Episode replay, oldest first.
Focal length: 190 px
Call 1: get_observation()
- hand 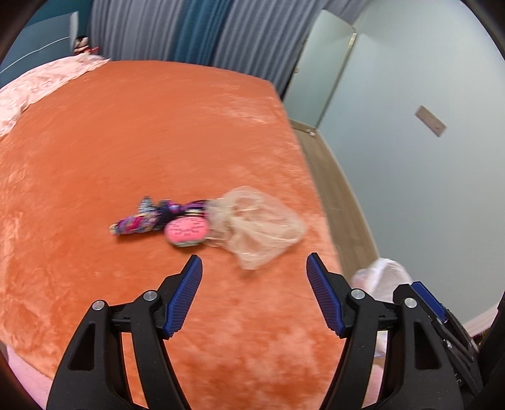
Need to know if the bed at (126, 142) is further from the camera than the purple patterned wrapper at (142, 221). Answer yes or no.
Yes
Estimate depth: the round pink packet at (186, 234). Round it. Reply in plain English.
Roughly 30 centimetres from the viewpoint.
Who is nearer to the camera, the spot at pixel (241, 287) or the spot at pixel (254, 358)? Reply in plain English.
The spot at pixel (254, 358), I think.
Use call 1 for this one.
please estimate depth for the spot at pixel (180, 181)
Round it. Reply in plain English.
Its depth is about 41 centimetres.
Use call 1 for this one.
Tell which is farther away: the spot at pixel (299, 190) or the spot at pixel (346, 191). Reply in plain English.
The spot at pixel (346, 191) is the farther one.
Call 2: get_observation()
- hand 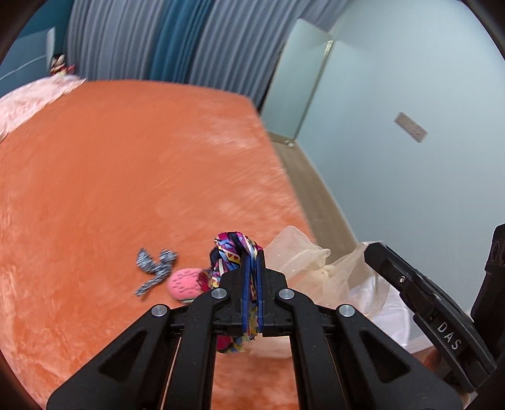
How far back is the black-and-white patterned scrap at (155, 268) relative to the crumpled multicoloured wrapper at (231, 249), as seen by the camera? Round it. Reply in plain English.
I'd say 19 centimetres.
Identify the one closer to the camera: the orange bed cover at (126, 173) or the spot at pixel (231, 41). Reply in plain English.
The orange bed cover at (126, 173), it seems.
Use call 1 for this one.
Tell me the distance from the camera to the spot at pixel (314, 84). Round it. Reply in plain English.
Its depth is about 171 centimetres.
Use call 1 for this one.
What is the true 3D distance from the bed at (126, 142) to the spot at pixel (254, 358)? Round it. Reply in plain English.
Around 57 centimetres.
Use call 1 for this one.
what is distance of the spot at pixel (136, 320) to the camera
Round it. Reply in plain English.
That's 6 centimetres.
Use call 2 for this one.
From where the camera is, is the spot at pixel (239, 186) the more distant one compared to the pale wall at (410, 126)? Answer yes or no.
No
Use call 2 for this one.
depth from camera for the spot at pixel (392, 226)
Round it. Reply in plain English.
98 centimetres from the camera.
